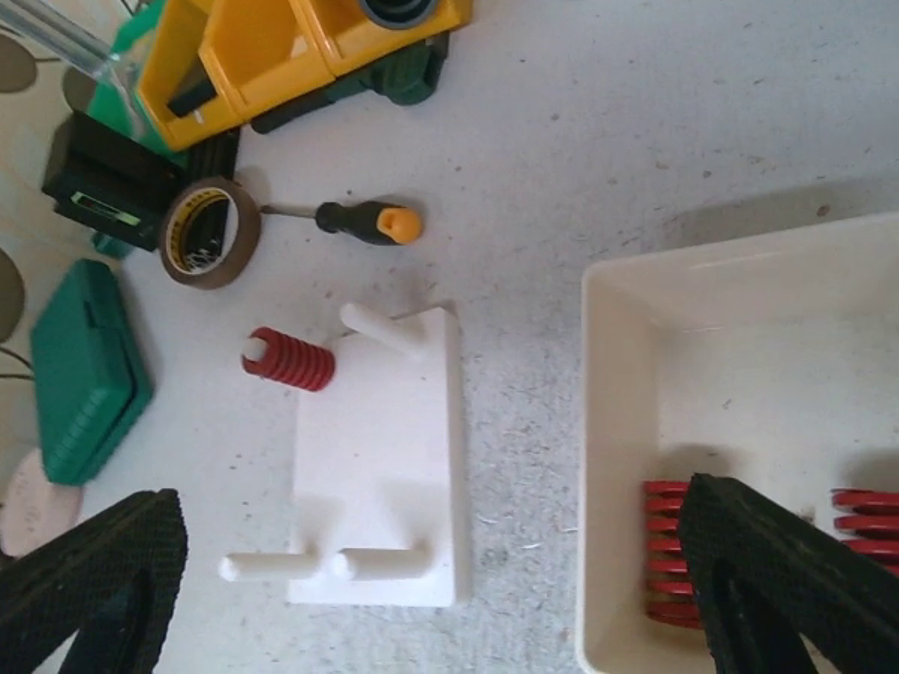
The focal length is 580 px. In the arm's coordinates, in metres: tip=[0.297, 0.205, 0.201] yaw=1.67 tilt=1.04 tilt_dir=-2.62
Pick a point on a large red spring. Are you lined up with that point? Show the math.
Large red spring: pixel (670, 605)
Where the gripper would land if lowered straight down: (693, 554)
Offset right in the picture ≈ -0.006 m
Offset up in the picture ≈ -0.019 m
Picture right, in the arm's axes = (cos(yaw), sin(yaw)) = (cos(1.67), sin(1.67)) = (-0.099, 0.995)
Picture up, in the arm's axes = (-sin(yaw), cos(yaw)) = (-0.995, -0.099)
Move = offset right × picture right + offset up × picture up = -0.006 × (-0.099, 0.995) + (-0.019) × (-0.995, -0.099) = (0.019, -0.004) m
Goal = tip + move = (0.297, 0.205) + (0.019, -0.004) = (0.316, 0.201) m
Length of the move = √(0.019² + (-0.004)²) = 0.019 m
Lined up (within 0.02 m)? 0.019 < 0.02, so yes
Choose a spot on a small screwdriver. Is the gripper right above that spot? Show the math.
Small screwdriver: pixel (378, 223)
Where the gripper would land if lowered straight down: (693, 554)
Offset right in the picture ≈ -0.148 m
Offset up in the picture ≈ 0.200 m
Picture right, in the arm's axes = (cos(yaw), sin(yaw)) = (cos(1.67), sin(1.67)) = (-0.099, 0.995)
Picture up, in the arm's axes = (-sin(yaw), cos(yaw)) = (-0.995, -0.099)
Move = offset right × picture right + offset up × picture up = -0.148 × (-0.099, 0.995) + 0.200 × (-0.995, -0.099) = (-0.184, -0.167) m
Goal = tip + move = (0.297, 0.205) + (-0.184, -0.167) = (0.113, 0.038) m
Length of the move = √((-0.184)² + (-0.167)²) = 0.248 m
Lined up (within 0.02 m)? 0.248 ≥ 0.02, so no
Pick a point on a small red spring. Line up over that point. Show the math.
Small red spring: pixel (294, 363)
Where the gripper would land if lowered straight down: (693, 554)
Offset right in the picture ≈ -0.195 m
Offset up in the picture ≈ 0.109 m
Picture right, in the arm's axes = (cos(yaw), sin(yaw)) = (cos(1.67), sin(1.67)) = (-0.099, 0.995)
Picture up, in the arm's axes = (-sin(yaw), cos(yaw)) = (-0.995, -0.099)
Move = offset right × picture right + offset up × picture up = -0.195 × (-0.099, 0.995) + 0.109 × (-0.995, -0.099) = (-0.089, -0.205) m
Goal = tip + move = (0.297, 0.205) + (-0.089, -0.205) = (0.208, 0.000) m
Length of the move = √((-0.089)² + (-0.205)²) = 0.223 m
Lined up already (within 0.02 m)? 0.223 ≥ 0.02, so no
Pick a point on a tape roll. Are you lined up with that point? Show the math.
Tape roll: pixel (204, 268)
Where the gripper would land if lowered straight down: (693, 554)
Offset right in the picture ≈ -0.343 m
Offset up in the picture ≈ 0.230 m
Picture right, in the arm's axes = (cos(yaw), sin(yaw)) = (cos(1.67), sin(1.67)) = (-0.099, 0.995)
Picture up, in the arm's axes = (-sin(yaw), cos(yaw)) = (-0.995, -0.099)
Move = offset right × picture right + offset up × picture up = -0.343 × (-0.099, 0.995) + 0.230 × (-0.995, -0.099) = (-0.195, -0.364) m
Goal = tip + move = (0.297, 0.205) + (-0.195, -0.364) = (0.102, -0.159) m
Length of the move = √((-0.195)² + (-0.364)²) = 0.413 m
Lined up (within 0.02 m)? 0.413 ≥ 0.02, so no
